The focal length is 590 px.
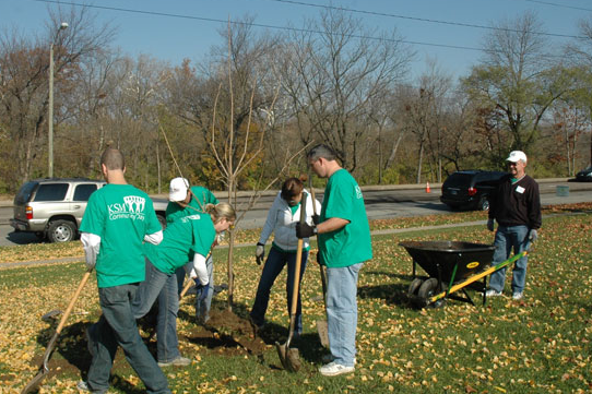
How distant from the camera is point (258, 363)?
5900mm

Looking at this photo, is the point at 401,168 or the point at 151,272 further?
the point at 401,168

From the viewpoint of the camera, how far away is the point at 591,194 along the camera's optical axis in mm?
33038

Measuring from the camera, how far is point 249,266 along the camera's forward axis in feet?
40.1

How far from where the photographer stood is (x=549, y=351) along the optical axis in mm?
6112

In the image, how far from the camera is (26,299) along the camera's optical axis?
8865 millimetres

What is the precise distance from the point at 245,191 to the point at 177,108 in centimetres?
794

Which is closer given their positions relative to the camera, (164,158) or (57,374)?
(57,374)

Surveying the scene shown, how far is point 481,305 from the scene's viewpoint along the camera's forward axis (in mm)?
8143

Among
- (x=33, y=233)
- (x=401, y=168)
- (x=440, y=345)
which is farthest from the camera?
(x=401, y=168)

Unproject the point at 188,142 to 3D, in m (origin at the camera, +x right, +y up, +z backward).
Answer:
(-6.94, 3.52, -37.73)

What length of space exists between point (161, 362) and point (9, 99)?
1332 inches

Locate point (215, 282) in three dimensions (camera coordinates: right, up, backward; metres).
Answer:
(-1.44, -1.52, -10.60)

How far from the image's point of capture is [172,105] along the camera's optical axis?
131 ft

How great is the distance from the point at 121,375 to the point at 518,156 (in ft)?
19.0

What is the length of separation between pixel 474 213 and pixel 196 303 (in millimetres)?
17068

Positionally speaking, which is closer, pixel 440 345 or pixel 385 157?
pixel 440 345

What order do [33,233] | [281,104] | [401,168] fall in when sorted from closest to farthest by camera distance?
[33,233]
[281,104]
[401,168]

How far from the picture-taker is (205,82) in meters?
38.7

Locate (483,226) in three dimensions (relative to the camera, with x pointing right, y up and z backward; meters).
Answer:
(5.79, -0.90, -18.93)

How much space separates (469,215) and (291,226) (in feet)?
55.6

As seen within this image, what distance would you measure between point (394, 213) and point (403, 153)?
86.8 ft

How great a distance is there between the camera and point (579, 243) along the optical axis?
13.8 metres
